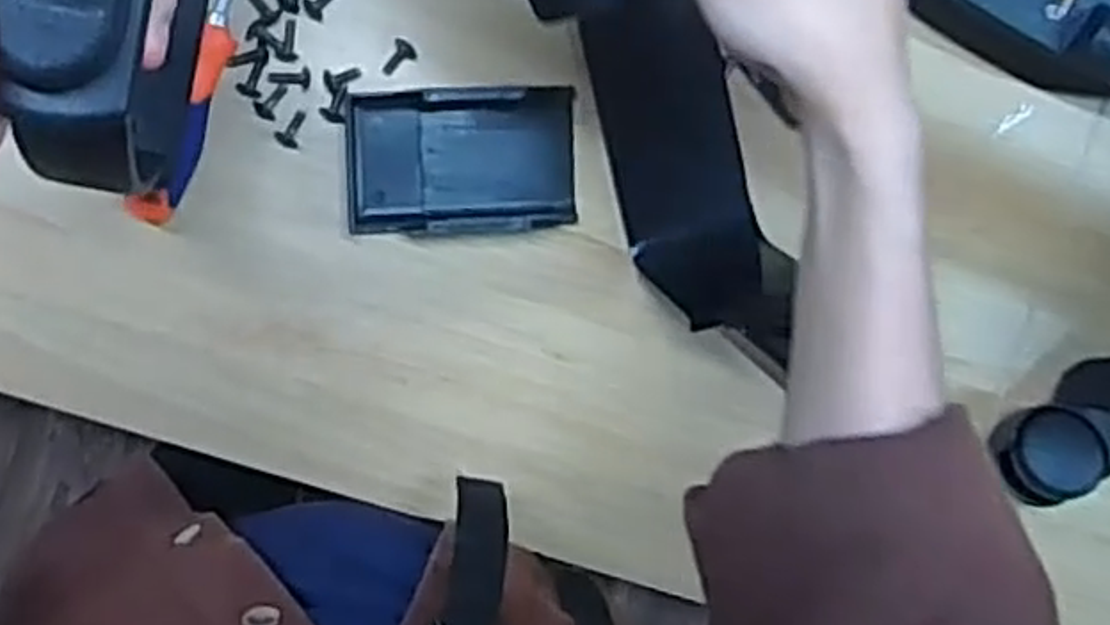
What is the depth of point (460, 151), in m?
0.61
